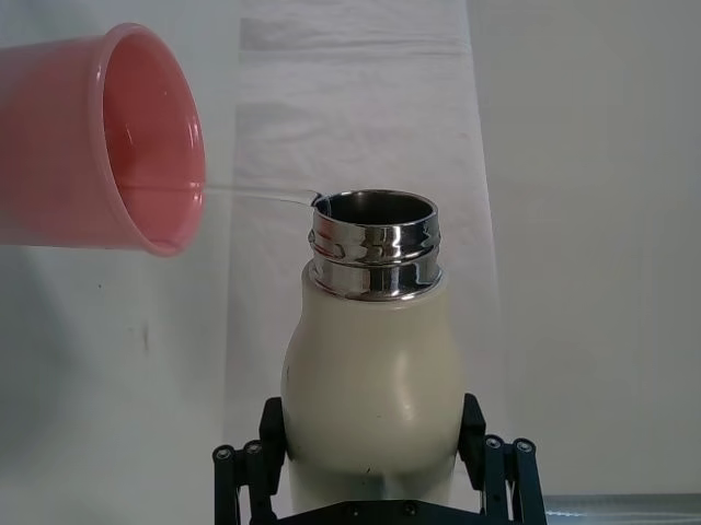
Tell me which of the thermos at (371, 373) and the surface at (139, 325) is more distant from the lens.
The surface at (139, 325) is further.
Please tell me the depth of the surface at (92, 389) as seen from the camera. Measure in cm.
The surface at (92, 389) sits about 22.1 cm away.
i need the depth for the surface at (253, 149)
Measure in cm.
Maybe 55.9 cm.
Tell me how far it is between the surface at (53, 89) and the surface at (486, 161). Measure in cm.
They're about 65.1 cm apart.
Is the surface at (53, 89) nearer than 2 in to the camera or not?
no
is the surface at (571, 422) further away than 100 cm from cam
no
